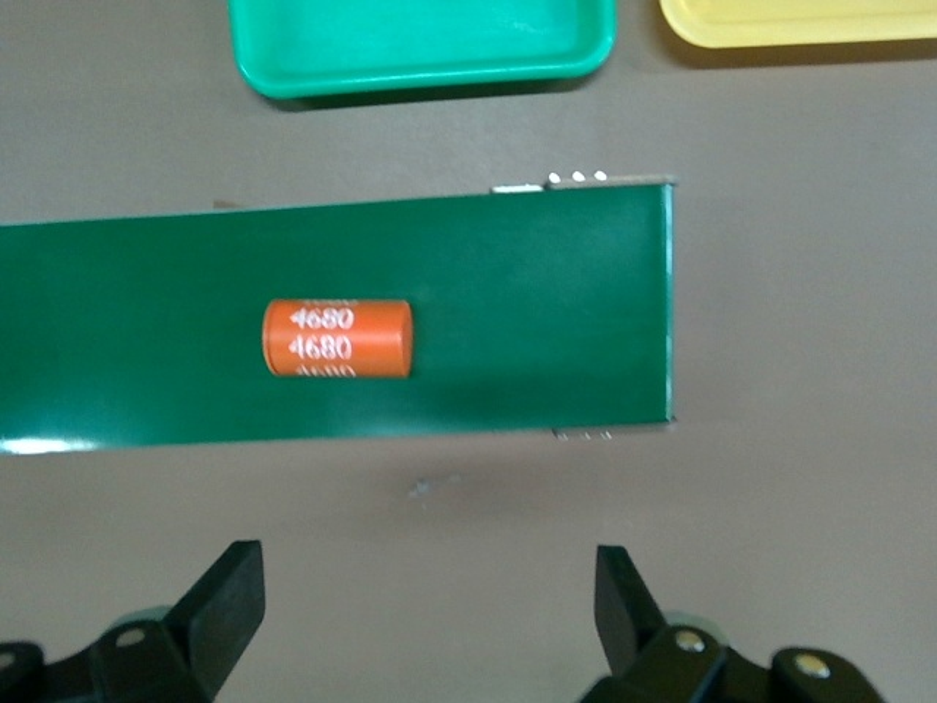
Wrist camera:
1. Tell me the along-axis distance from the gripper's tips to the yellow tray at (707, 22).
250 mm
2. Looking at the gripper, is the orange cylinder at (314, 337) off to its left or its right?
Left
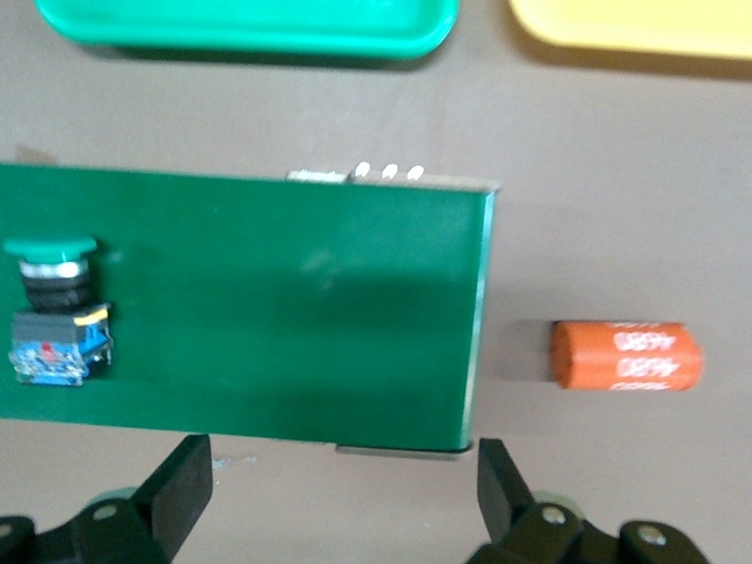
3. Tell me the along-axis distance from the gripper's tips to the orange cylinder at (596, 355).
121 mm
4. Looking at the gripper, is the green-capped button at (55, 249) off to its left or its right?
Left
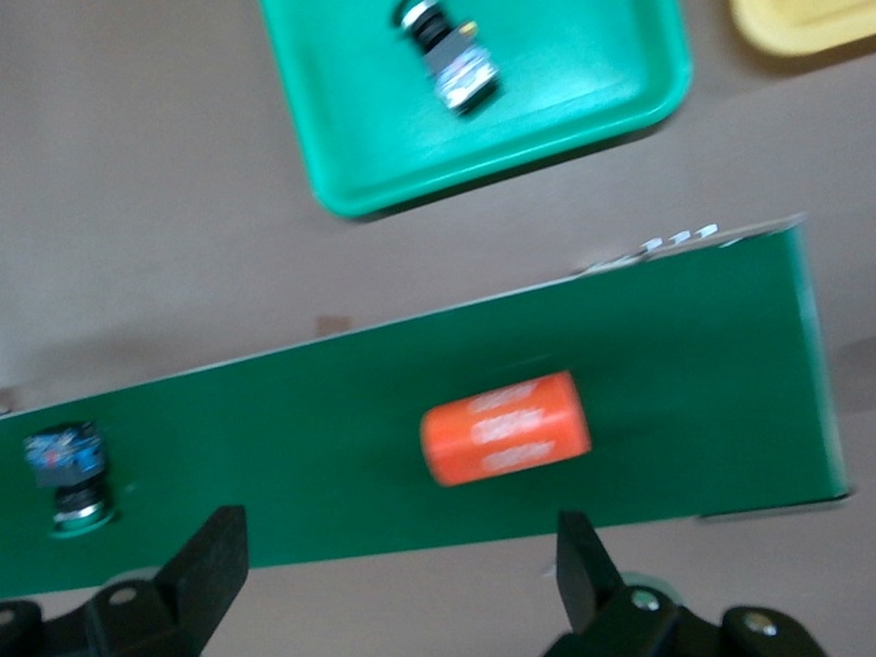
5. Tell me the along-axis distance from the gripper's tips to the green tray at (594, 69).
202 mm
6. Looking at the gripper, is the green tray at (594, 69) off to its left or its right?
Right
